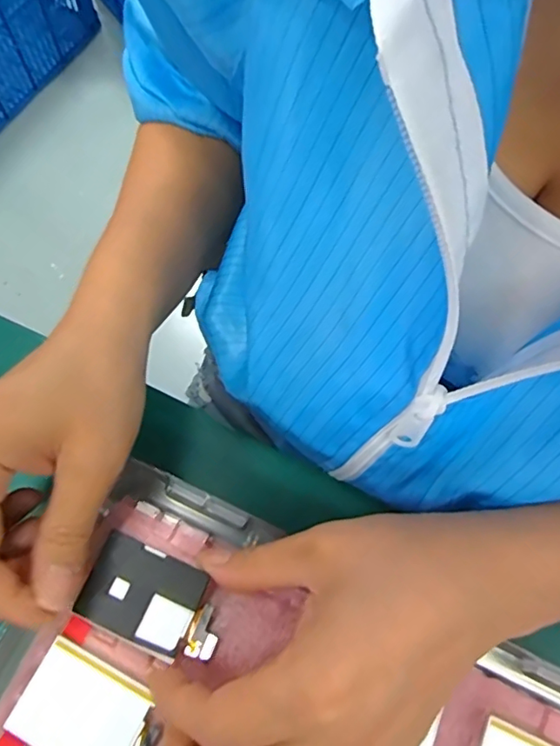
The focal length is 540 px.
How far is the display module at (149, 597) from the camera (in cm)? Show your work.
Edges: (91, 570), (193, 620)
Real size ≈ 4.6 cm
Size in the image = √((193 − 91)² + (620 − 570)²) = 114 px
Depth = focal length × real size ÷ size in the image = 540 × 4.6 ÷ 114 = 21.8 cm
